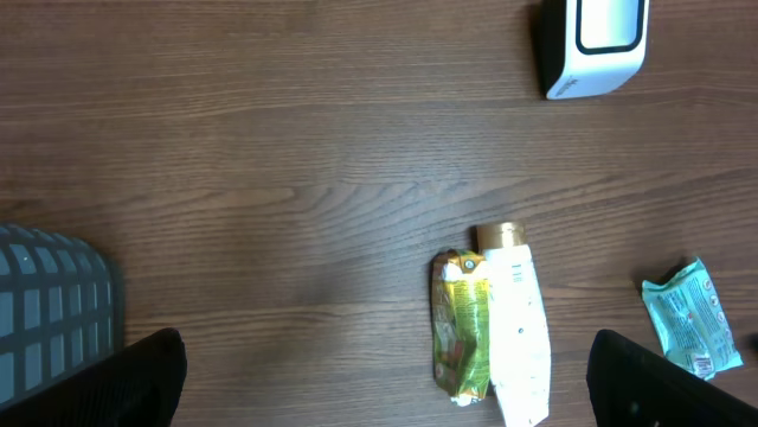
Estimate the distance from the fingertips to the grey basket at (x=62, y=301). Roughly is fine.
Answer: 30 cm
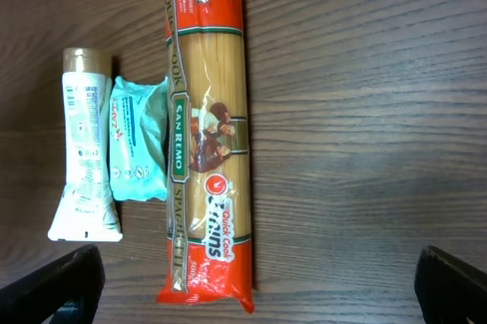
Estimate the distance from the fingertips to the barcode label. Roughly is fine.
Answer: 32 cm
